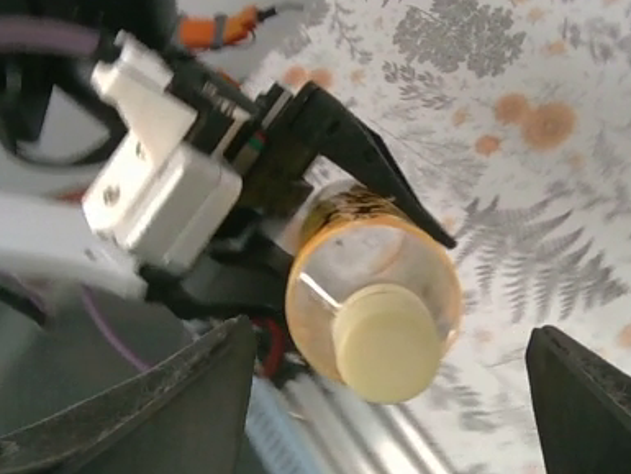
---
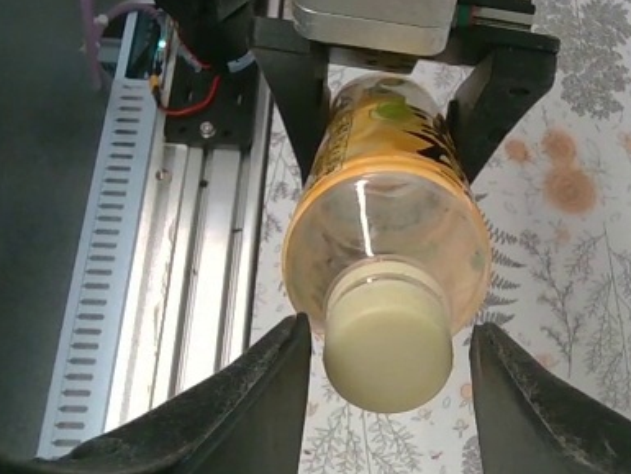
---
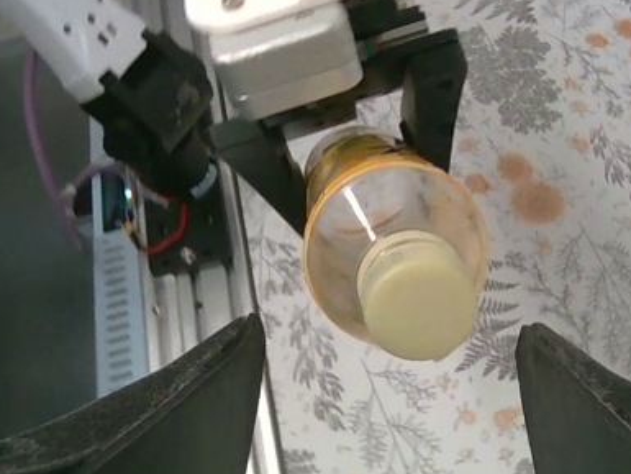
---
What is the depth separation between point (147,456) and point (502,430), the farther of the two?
370mm, approximately.
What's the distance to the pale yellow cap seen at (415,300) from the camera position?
Depth: 162mm.
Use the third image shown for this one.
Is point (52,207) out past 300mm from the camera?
Yes
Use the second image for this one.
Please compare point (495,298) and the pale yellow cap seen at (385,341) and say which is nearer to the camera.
The pale yellow cap seen at (385,341), I think.
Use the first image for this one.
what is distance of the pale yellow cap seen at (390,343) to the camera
Looks like 178mm.
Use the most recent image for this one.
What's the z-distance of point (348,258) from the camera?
That's 200mm.
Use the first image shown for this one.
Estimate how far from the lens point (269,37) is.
About 863mm from the camera.
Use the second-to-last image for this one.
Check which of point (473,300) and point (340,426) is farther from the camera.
My answer is point (340,426).
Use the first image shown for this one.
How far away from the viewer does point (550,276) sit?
Roughly 487mm from the viewpoint.
